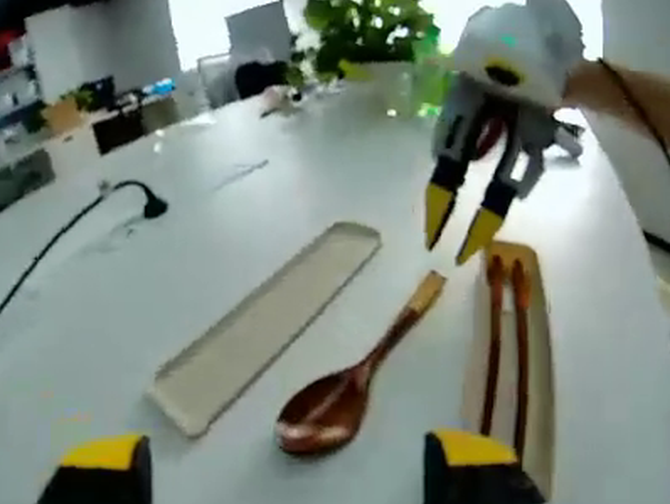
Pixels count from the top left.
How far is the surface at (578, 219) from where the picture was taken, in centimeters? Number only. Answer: 35.7
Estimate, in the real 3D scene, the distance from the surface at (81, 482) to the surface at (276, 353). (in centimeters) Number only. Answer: 16.2
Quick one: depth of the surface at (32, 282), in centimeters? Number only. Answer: 30.4
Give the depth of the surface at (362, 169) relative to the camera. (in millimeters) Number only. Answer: 486
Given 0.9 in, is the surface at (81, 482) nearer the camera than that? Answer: No.
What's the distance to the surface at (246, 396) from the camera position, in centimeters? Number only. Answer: 19.2
